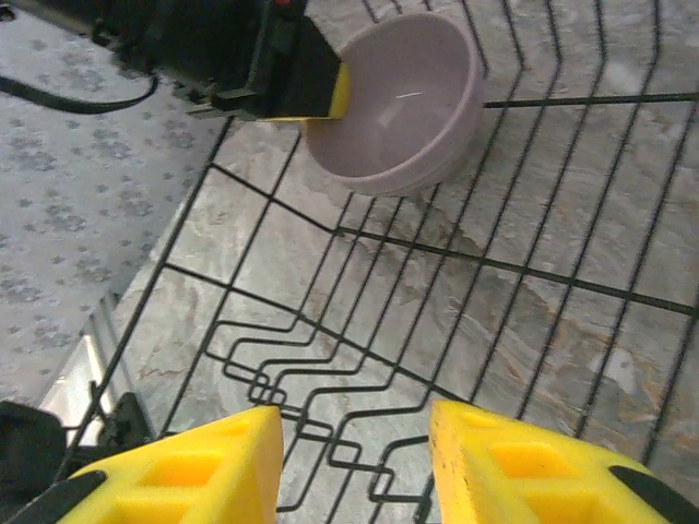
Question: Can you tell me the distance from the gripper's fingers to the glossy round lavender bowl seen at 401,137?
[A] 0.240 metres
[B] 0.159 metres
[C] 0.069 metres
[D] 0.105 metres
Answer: A

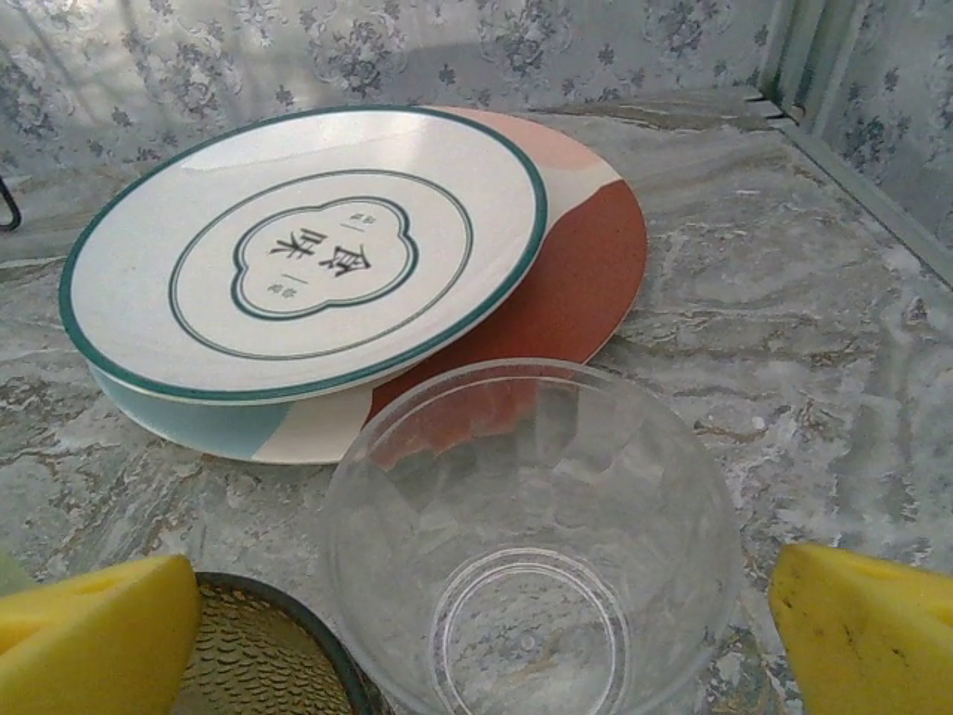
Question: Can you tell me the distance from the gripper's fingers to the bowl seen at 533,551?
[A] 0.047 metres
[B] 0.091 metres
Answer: B

